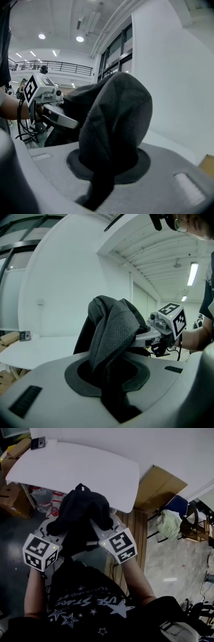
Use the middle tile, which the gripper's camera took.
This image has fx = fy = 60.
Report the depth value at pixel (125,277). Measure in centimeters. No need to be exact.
156cm.
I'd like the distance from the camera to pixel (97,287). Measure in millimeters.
1122mm.
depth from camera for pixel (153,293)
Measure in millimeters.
3129mm.
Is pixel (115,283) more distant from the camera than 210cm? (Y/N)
N.
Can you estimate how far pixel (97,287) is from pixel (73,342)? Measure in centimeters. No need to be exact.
106cm.
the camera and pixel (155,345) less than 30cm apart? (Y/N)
Y.
